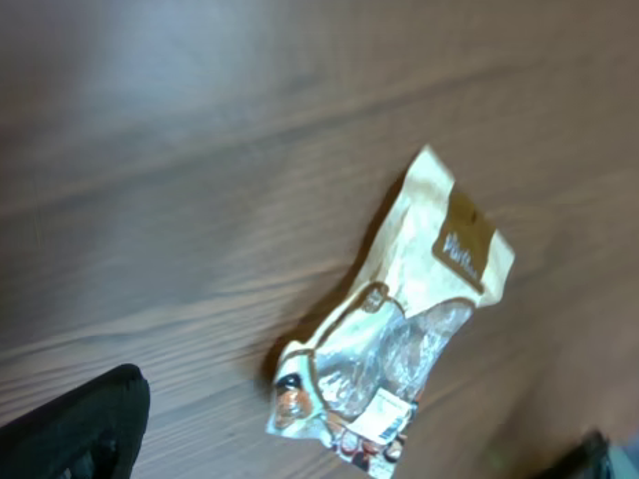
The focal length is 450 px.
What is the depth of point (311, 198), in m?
0.295
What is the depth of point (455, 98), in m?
0.330
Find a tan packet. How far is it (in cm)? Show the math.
Pixel: (350, 375)
Endpoints: (320, 439), (467, 200)
Size in pixels = √((467 - 320)² + (439 - 200)²) = 281 px
Real size ≈ 21.2 cm
Depth = focal length · real size / size in pixels = 450 · 21.2 / 281 = 34.0 cm
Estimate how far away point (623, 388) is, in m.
0.609
